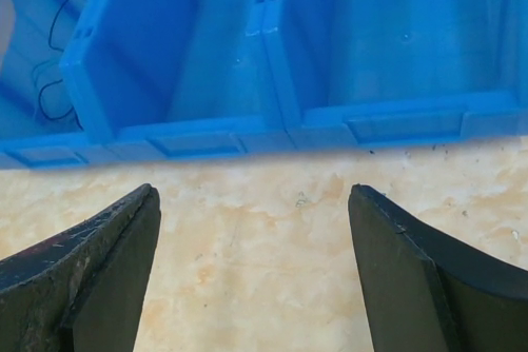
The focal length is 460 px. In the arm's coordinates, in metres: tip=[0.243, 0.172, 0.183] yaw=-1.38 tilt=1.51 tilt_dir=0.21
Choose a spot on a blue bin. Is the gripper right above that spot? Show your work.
Blue bin: at (406, 7)
Spot straight below the gripper: (362, 319)
Gap right in the image ≈ 0.073 m
Gap up in the image ≈ 0.246 m
Image right, in the arm's axes = (cos(yaw), sin(yaw)) = (cos(-1.38), sin(-1.38)) = (0.190, -0.982)
Image up, in the arm's axes = (-sin(yaw), cos(yaw)) = (0.982, 0.190)
Move = gap right × image right + gap up × image up = 0.073 × (0.190, -0.982) + 0.246 × (0.982, 0.190) = (0.255, -0.025) m
Goal = tip + move = (0.243, 0.172) + (0.255, -0.025) = (0.498, 0.147) m
Distance to move = √(0.255² + (-0.025)²) = 0.256 m
Lined up (within 0.02 m)? 0.256 ≥ 0.02, so no
